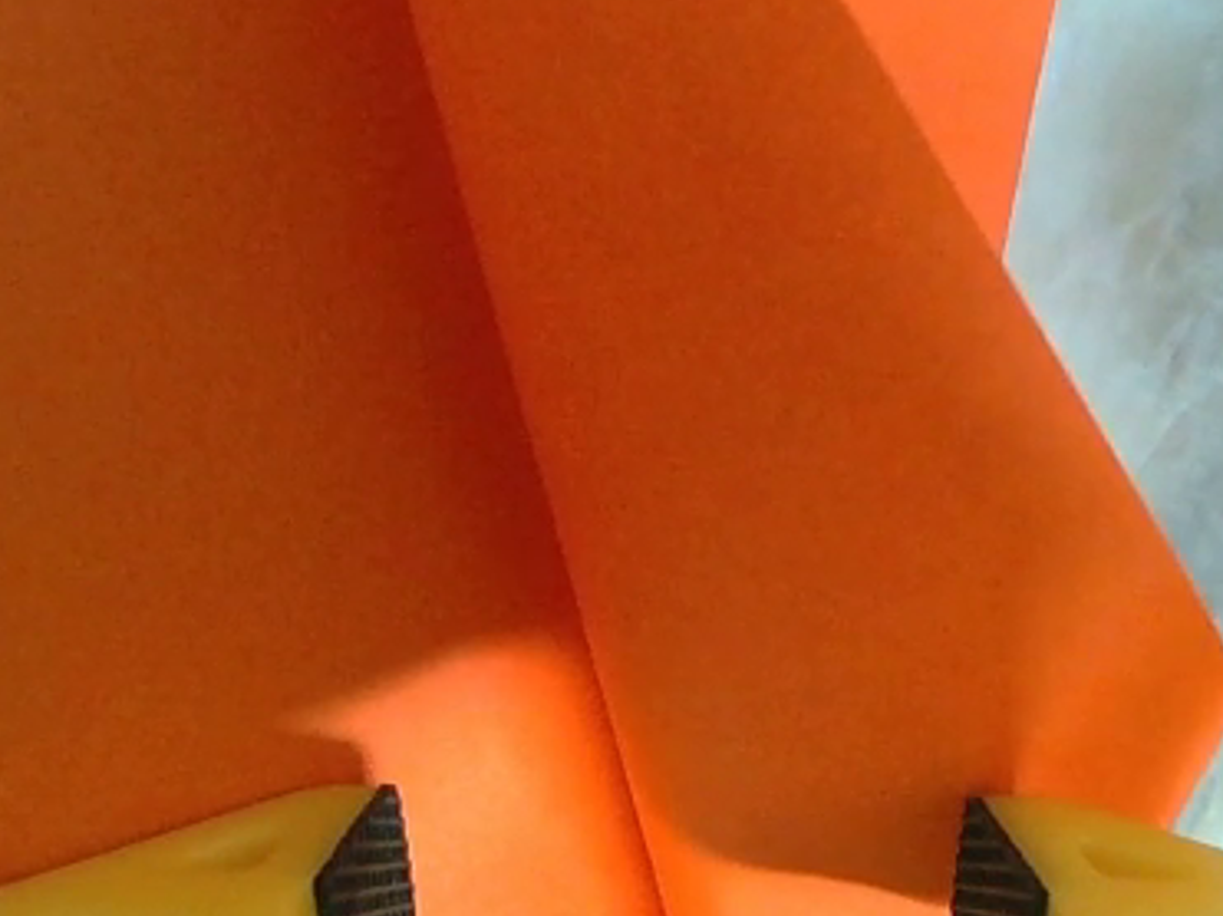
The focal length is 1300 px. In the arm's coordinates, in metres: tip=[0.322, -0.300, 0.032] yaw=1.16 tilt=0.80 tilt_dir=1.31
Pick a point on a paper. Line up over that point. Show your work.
Paper: at (133, 238)
Spot straight below the gripper: (623, 814)
Gap right in the picture ≈ -0.027 m
Gap up in the picture ≈ 0.047 m
Picture right, in the arm's axes = (cos(yaw), sin(yaw)) = (cos(1.16), sin(1.16)) = (0.399, 0.917)
Picture up, in the arm's axes = (-sin(yaw), cos(yaw)) = (-0.917, 0.399)
Move = gap right * picture right + gap up * picture up = -0.027 * (0.399, 0.917) + 0.047 * (-0.917, 0.399) = (-0.054, -0.006) m
Target = tip + move = (0.322, -0.300) + (-0.054, -0.006) = (0.268, -0.306) m
Distance to move = sqrt((-0.054)^2 + (-0.006)^2) = 0.054 m
Lined up to begin with (within 0.02 m)? 0.054 >= 0.02, so no
